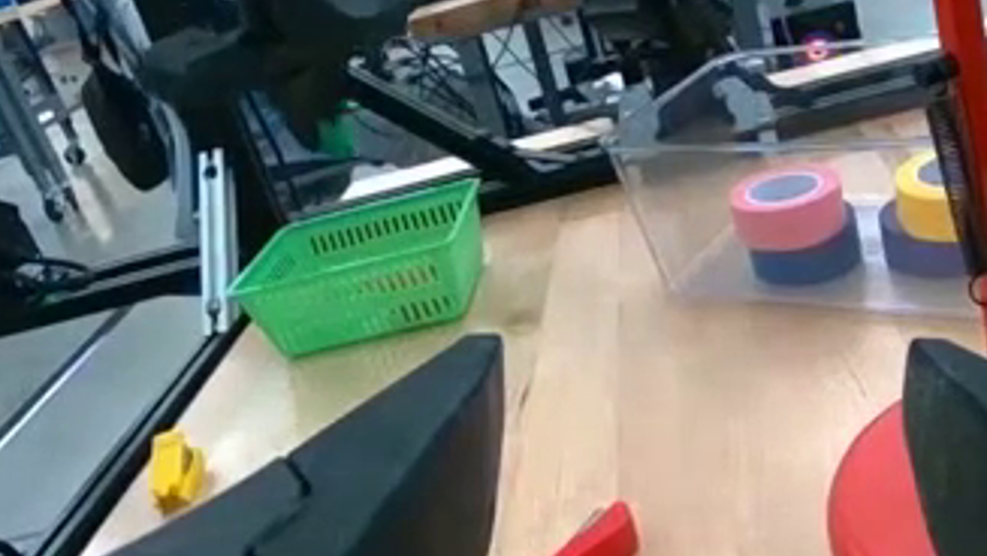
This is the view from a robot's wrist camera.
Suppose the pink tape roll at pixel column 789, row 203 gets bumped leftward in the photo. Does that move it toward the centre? Yes.
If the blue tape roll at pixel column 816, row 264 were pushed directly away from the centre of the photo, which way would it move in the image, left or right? Right.
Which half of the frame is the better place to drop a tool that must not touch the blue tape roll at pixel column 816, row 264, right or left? Left.
